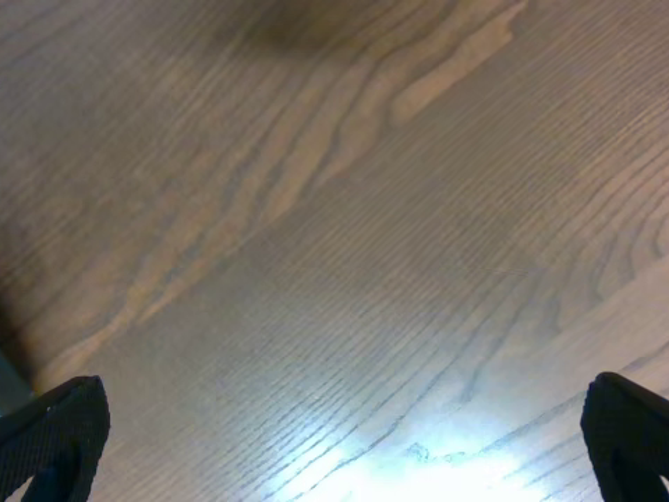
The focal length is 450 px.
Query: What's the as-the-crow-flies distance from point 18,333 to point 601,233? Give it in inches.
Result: Approximately 16.2 inches.
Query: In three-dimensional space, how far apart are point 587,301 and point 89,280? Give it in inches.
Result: Around 13.6 inches.
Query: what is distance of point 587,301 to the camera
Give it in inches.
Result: The camera is 11.9 inches from point 587,301.
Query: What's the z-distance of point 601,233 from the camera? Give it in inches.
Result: The camera is 11.8 inches from point 601,233.
